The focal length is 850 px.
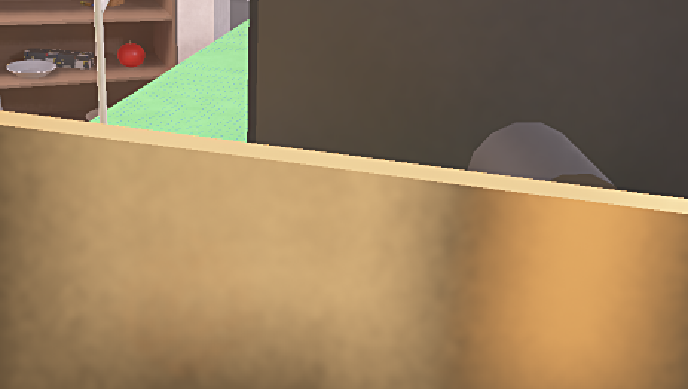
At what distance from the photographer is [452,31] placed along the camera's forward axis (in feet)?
2.79

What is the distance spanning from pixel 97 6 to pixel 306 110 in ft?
1.32

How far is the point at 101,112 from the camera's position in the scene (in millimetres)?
1189

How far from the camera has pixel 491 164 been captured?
0.59 meters

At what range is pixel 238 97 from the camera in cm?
174.5

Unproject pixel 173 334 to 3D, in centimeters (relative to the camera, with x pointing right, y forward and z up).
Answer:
(-9.8, 51.8, -8.1)

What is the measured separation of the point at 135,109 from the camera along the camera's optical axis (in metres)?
1.65

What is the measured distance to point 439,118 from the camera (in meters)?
0.89

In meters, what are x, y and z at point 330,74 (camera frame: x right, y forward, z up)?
(-0.014, 0.870, 0.122)

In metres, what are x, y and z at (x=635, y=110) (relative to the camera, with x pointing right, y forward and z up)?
(0.309, 0.881, 0.089)

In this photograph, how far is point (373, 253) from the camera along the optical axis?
0.47 m

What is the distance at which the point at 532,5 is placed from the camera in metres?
0.84

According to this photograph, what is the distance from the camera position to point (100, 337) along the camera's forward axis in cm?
53.0
